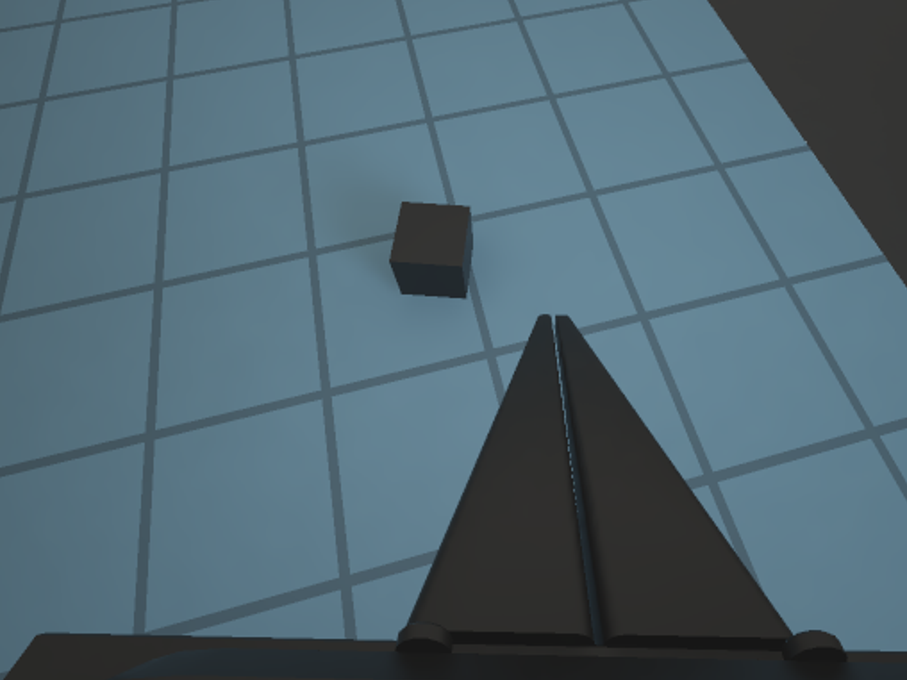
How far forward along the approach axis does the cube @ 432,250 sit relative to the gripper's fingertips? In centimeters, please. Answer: 5.9 centimeters
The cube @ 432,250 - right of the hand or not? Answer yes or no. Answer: no
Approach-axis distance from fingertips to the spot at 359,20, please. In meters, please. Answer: 0.195 meters
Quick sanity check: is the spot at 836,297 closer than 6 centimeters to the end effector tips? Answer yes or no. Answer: no
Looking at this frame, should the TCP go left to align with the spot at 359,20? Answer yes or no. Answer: yes
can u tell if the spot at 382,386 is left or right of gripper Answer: left
